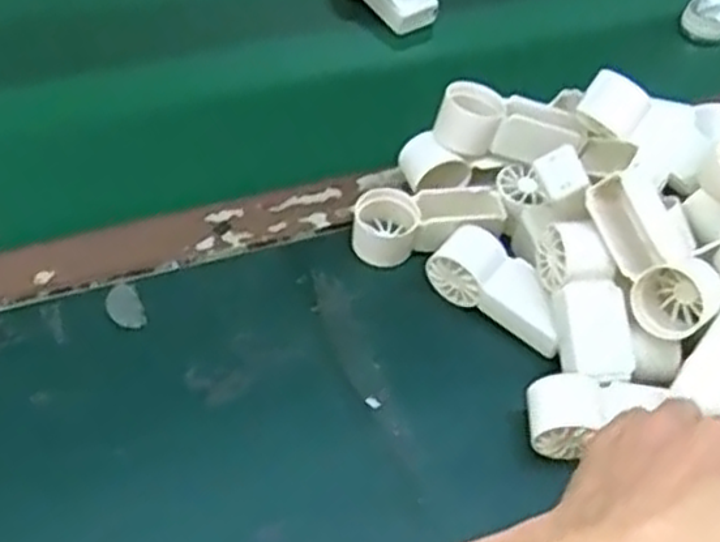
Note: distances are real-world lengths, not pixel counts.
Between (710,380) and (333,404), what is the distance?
200 millimetres

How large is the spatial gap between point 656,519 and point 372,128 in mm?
470

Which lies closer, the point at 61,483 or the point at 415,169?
the point at 61,483

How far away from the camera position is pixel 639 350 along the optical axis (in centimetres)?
50.6

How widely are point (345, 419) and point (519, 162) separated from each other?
0.676ft

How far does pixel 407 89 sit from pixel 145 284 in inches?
11.43

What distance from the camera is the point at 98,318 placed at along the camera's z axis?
54.9 centimetres

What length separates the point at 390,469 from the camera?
0.498 meters

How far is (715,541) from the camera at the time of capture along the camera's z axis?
1.099 ft

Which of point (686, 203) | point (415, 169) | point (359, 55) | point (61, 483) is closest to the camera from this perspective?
point (61, 483)

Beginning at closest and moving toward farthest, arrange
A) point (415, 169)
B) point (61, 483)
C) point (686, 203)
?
point (61, 483), point (686, 203), point (415, 169)

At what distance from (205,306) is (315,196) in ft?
0.363

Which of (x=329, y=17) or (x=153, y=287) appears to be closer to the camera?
(x=153, y=287)

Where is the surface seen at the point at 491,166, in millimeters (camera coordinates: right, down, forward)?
(86, -69, 601)

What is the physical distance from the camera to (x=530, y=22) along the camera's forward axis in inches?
29.93

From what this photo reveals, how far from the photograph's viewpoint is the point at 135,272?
1.877 ft

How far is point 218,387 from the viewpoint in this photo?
524mm

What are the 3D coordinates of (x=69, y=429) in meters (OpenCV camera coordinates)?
(-0.159, 0.086, 0.503)

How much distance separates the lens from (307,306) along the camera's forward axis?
0.564 meters

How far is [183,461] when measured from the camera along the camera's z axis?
50.1 cm

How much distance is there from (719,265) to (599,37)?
1.043 feet

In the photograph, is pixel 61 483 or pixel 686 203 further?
pixel 686 203

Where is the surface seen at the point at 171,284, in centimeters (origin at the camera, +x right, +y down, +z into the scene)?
(-11.7, 0.8, 56.9)
